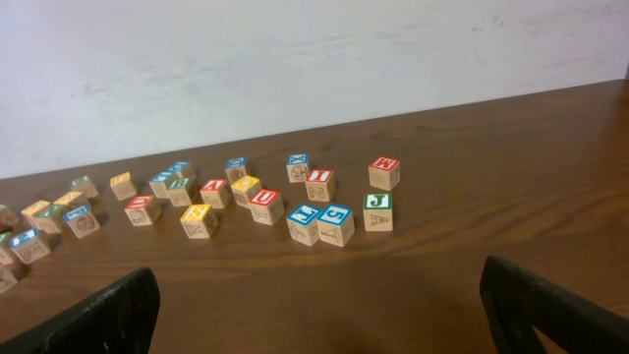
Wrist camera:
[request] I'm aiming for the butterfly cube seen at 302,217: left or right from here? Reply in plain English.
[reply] The lateral correction needed for the butterfly cube seen at 302,217 is to the left.
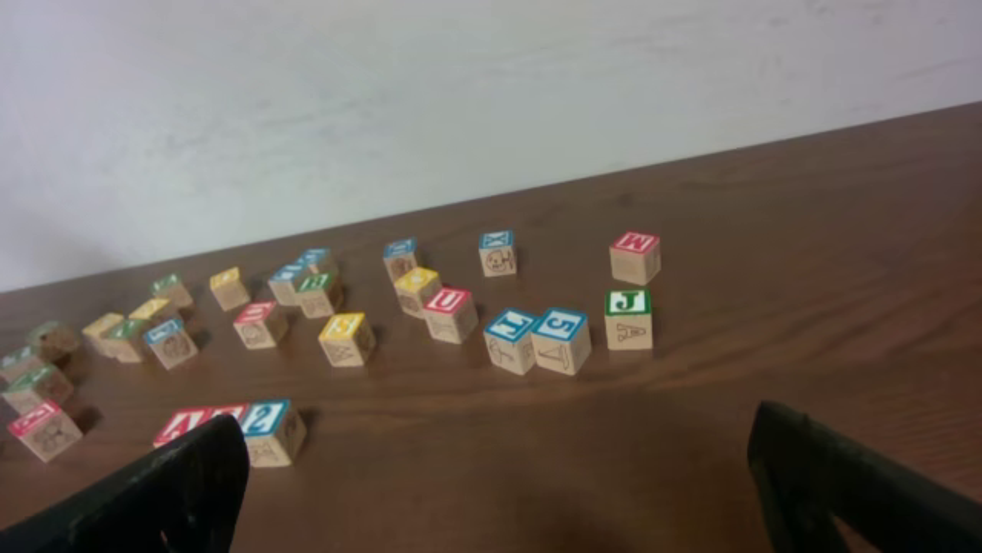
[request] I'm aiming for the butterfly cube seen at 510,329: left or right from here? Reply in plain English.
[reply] The lateral correction needed for the butterfly cube seen at 510,329 is to the right.
